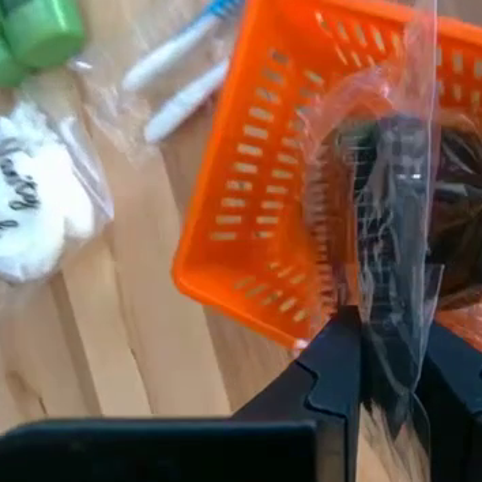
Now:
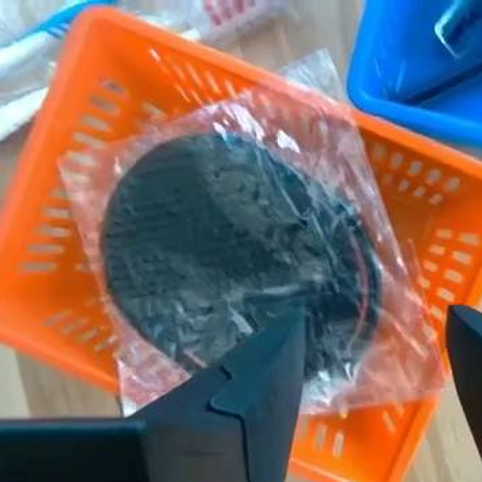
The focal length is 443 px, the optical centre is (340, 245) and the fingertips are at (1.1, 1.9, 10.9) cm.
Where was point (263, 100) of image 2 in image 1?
[430, 48]
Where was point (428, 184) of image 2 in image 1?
out of view
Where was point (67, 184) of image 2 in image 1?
[244, 157]
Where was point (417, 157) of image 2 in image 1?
out of view
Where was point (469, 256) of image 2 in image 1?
out of view
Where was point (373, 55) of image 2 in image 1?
out of view
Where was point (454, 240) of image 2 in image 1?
out of view
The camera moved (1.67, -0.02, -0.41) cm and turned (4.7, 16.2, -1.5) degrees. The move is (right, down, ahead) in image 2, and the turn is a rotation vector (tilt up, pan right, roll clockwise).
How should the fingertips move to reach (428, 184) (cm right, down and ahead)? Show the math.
In image 1: out of view, so can't triangulate
Depth ≈ 16.4 cm
Right of the camera = (x - centre x) · depth / focal length = (428 - 340) · 16.4 / 443 = 3.3 cm
Down from the camera = (y - centre y) · depth / focal length = (184 - 245) · 16.4 / 443 = -2.3 cm
Offset = (right, down, depth) - fingertips = (3.3, -2.3, 16.4) - (1.1, 1.9, 10.9) = (2.2, -4.2, 5.5) cm
If I closed now, would that point be between the fingertips? no
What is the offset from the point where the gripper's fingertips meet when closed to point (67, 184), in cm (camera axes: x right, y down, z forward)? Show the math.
In image 1: (244, 157)
Lens distortion: small, but the point shifts too little to triangulate reliably
Depth ≈ 14.8 cm
Right of the camera = (x - centre x) · depth / focal length = (67 - 340) · 14.8 / 443 = -9.1 cm
Down from the camera = (y - centre y) · depth / focal length = (184 - 245) · 14.8 / 443 = -2.0 cm
Offset = (right, down, depth) - fingertips = (-9.1, -2.0, 14.8) - (1.1, 1.9, 10.9) = (-10.2, -3.9, 3.9) cm
If I closed now, would that point be between the fingertips? no
